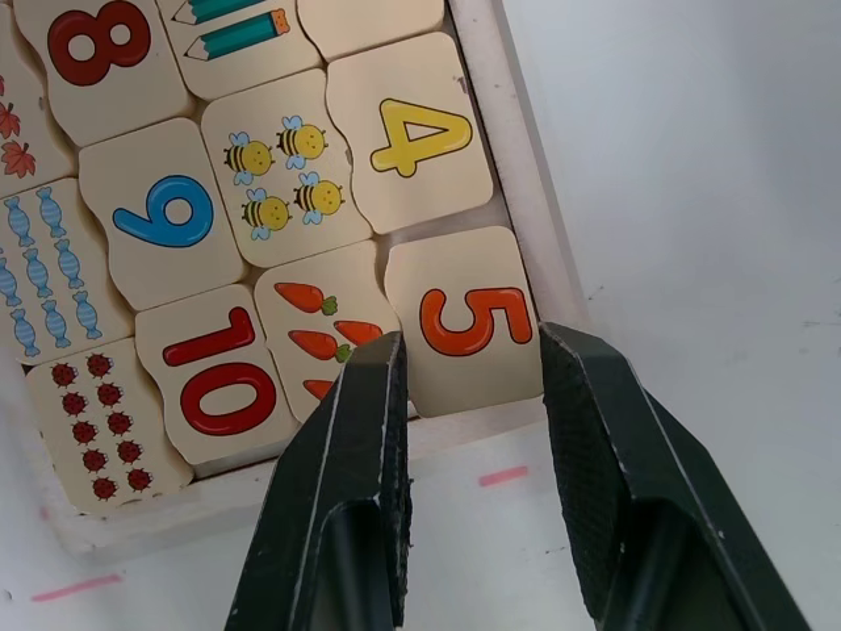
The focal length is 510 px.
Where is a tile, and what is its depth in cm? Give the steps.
Location: (456, 288)
Endpoints: (446, 235), (481, 406)
Size in pixels = √((481 − 446)² + (406 − 235)²) = 175 px
Physical size ≈ 3.5 cm
Depth = focal length × physical size ÷ size in pixels = 510 × 3.5 ÷ 175 = 10.2 cm
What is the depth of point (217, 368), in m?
0.111
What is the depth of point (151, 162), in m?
0.105
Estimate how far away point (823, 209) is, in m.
0.105
